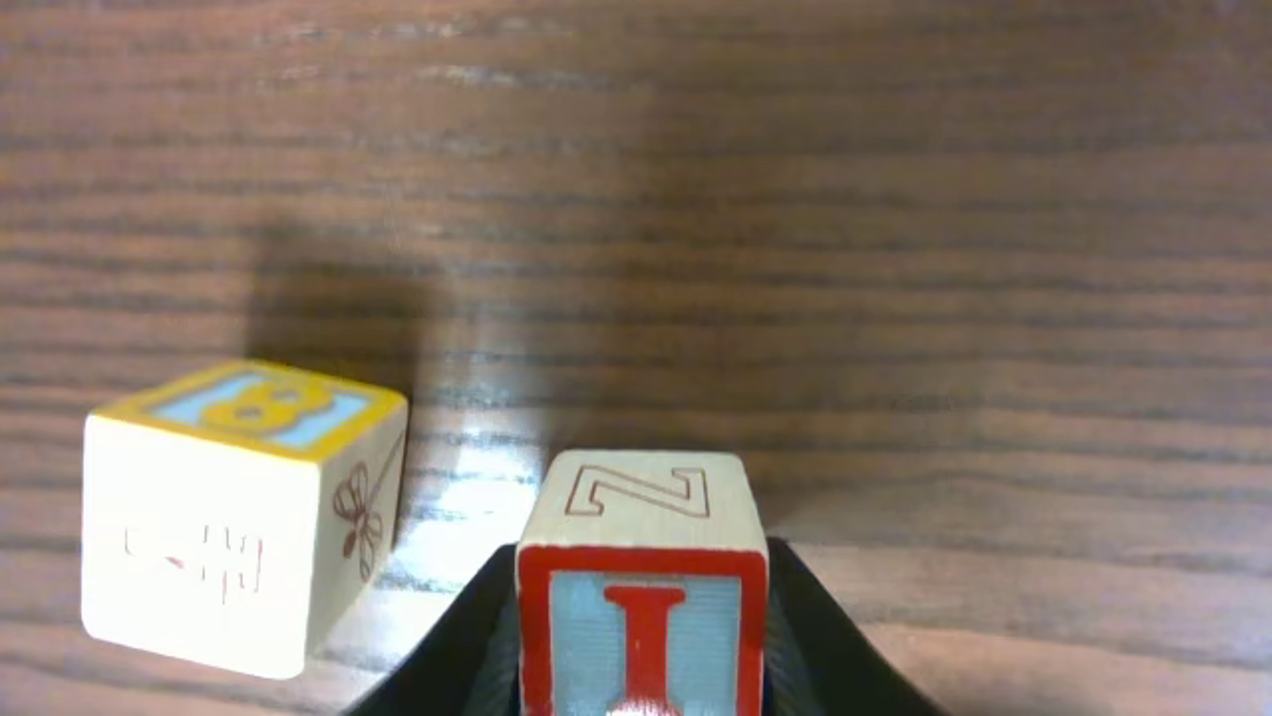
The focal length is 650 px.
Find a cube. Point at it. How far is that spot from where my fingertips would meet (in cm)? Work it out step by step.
Where the fingertips would meet: at (628, 591), depth ≈ 9.5 cm
Cube: at (245, 458), depth ≈ 7.6 cm
Forward = object depth − fingertip depth = 7.6 − 9.5 = -1.9 cm
Right of the fingertips ≈ -4.6 cm
Down from the fingertips ≈ -2.2 cm
Total distance = √(forward² + right² + down²) = √((-1.9)² + (-4.6)² + (-2.2)²) = 5.4 cm
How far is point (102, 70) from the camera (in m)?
0.098
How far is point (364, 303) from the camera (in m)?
0.103
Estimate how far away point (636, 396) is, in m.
0.103
